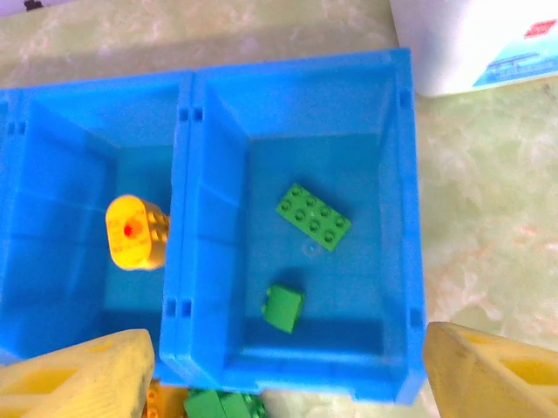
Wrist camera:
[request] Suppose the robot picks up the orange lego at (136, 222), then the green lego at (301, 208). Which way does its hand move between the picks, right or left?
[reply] right
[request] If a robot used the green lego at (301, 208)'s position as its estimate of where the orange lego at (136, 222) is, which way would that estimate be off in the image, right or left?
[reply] right
